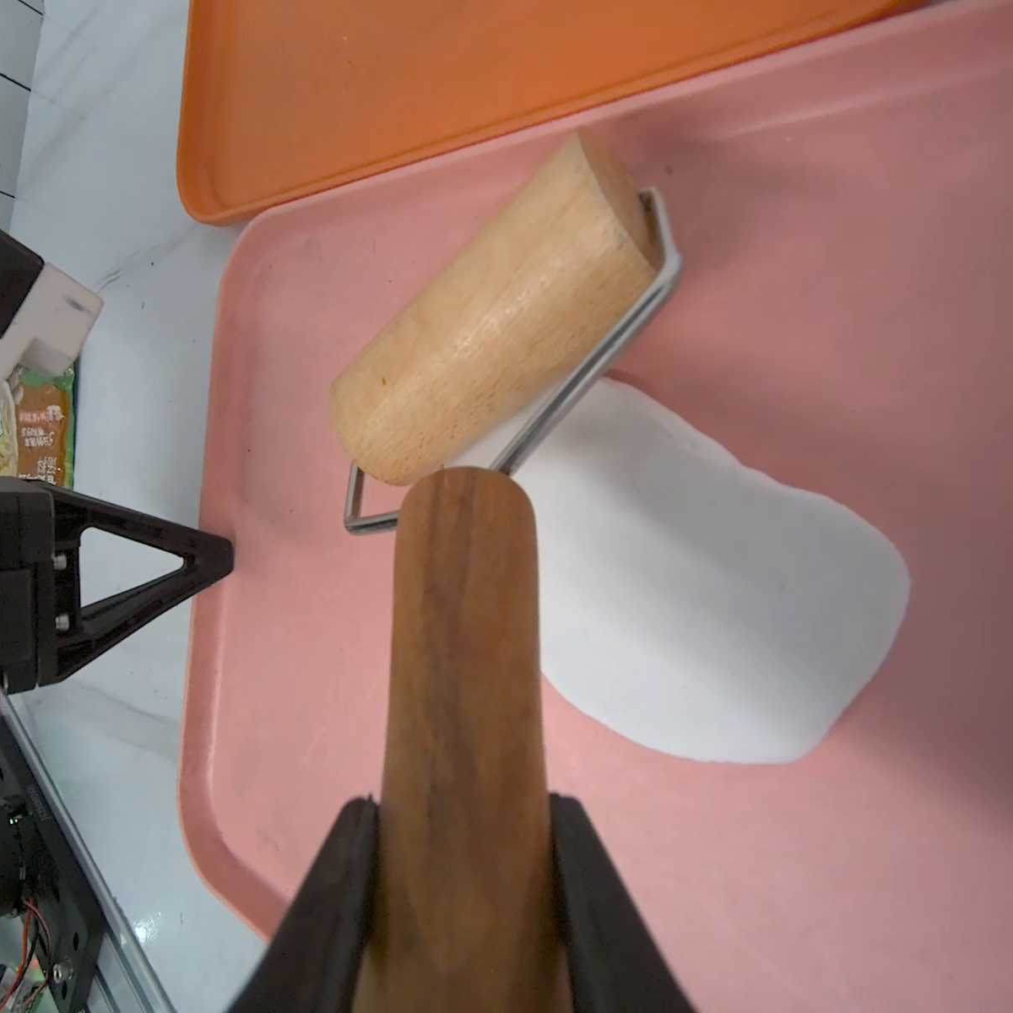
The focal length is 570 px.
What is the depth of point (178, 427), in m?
0.292
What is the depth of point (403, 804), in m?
0.076
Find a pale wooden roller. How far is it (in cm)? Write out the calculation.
Position in the image: (498, 306)
Edge pixels: (362, 469), (635, 187)
Size in the image = √((635 - 362)² + (469 - 187)²) = 392 px
Physical size ≈ 9.8 cm
Distance from the camera = focal length × physical size / size in the image = 570 × 9.8 / 392 = 14.2 cm
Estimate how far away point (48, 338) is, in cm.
18.7
